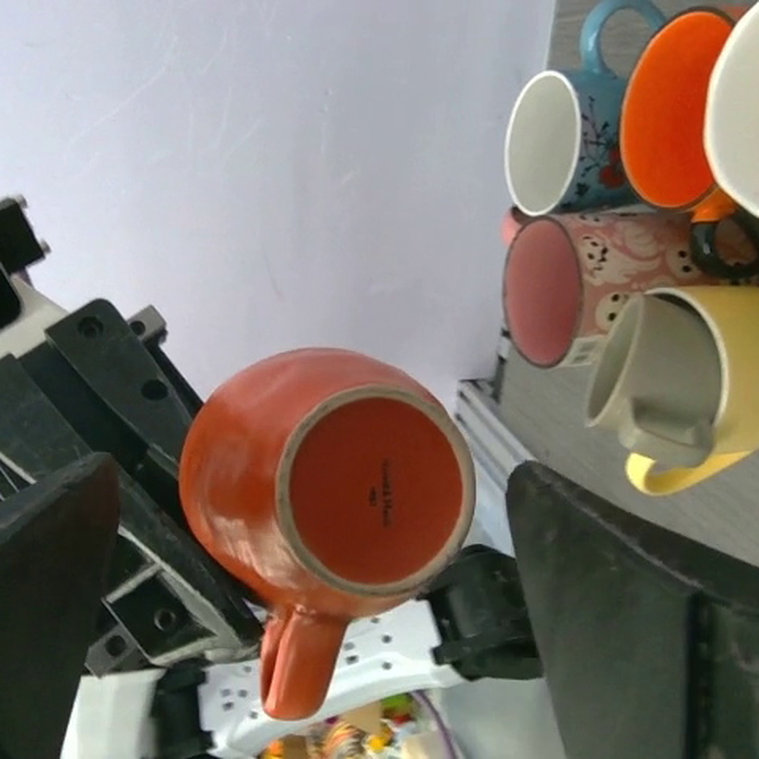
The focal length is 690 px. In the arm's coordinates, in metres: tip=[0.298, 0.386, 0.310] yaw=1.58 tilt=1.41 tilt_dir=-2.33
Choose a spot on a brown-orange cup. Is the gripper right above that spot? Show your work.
Brown-orange cup: pixel (326, 465)
Where the gripper would land: (311, 470)
Gap right in the picture ≈ 0.027 m
Gap up in the picture ≈ 0.008 m
Picture right, in the arm's axes = (cos(yaw), sin(yaw)) = (cos(1.58), sin(1.58)) = (-0.009, 1.000)
Picture up, in the arm's axes = (-sin(yaw), cos(yaw)) = (-1.000, -0.009)
Move = gap right · picture right + gap up · picture up = 0.027 · (-0.009, 1.000) + 0.008 · (-1.000, -0.009) = (-0.008, 0.027) m
Goal = tip + move = (0.298, 0.386) + (-0.008, 0.027) = (0.290, 0.413) m
Distance to move = √((-0.008)² + 0.027²) = 0.028 m
Lined up (within 0.02 m)? 0.028 ≥ 0.02, so no
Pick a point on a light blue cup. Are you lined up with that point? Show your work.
Light blue cup: pixel (563, 157)
Where the gripper would land: (311, 470)
Gap right in the picture ≈ -0.218 m, ignoring height (the point only appears right of the landing spot because of the viewpoint)
Gap up in the picture ≈ 0.121 m
Picture right, in the arm's axes = (cos(yaw), sin(yaw)) = (cos(1.58), sin(1.58)) = (-0.009, 1.000)
Picture up, in the arm's axes = (-sin(yaw), cos(yaw)) = (-1.000, -0.009)
Move = gap right · picture right + gap up · picture up = -0.218 · (-0.009, 1.000) + 0.121 · (-1.000, -0.009) = (-0.119, -0.219) m
Goal = tip + move = (0.298, 0.386) + (-0.119, -0.219) = (0.179, 0.167) m
Distance to move = √((-0.119)² + (-0.219)²) = 0.249 m
Lined up (within 0.02 m)? 0.249 ≥ 0.02, so no
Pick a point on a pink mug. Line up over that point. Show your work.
Pink mug: pixel (587, 260)
Where the gripper would land: (311, 470)
Gap right in the picture ≈ -0.173 m, ignoring height (the point only appears right of the landing spot because of the viewpoint)
Gap up in the picture ≈ 0.060 m
Picture right, in the arm's axes = (cos(yaw), sin(yaw)) = (cos(1.58), sin(1.58)) = (-0.009, 1.000)
Picture up, in the arm's axes = (-sin(yaw), cos(yaw)) = (-1.000, -0.009)
Move = gap right · picture right + gap up · picture up = -0.173 · (-0.009, 1.000) + 0.060 · (-1.000, -0.009) = (-0.058, -0.174) m
Goal = tip + move = (0.298, 0.386) + (-0.058, -0.174) = (0.240, 0.212) m
Distance to move = √((-0.058)² + (-0.174)²) = 0.183 m
Lined up before the move (within 0.02 m)? 0.183 ≥ 0.02, so no
